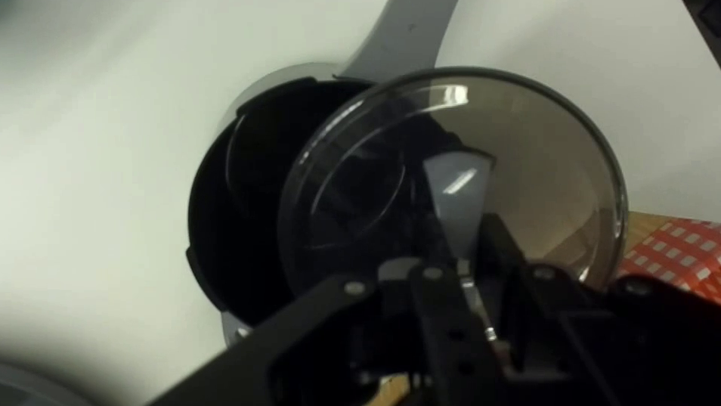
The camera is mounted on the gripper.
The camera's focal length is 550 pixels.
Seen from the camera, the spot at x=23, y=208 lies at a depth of 0.279 meters.
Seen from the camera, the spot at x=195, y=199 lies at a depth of 0.208 meters.
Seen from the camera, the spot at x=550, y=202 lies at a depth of 0.179 meters.
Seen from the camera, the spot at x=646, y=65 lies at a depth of 0.305 meters.
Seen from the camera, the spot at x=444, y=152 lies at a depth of 0.172 meters.
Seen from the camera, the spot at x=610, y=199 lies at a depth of 0.180 meters.
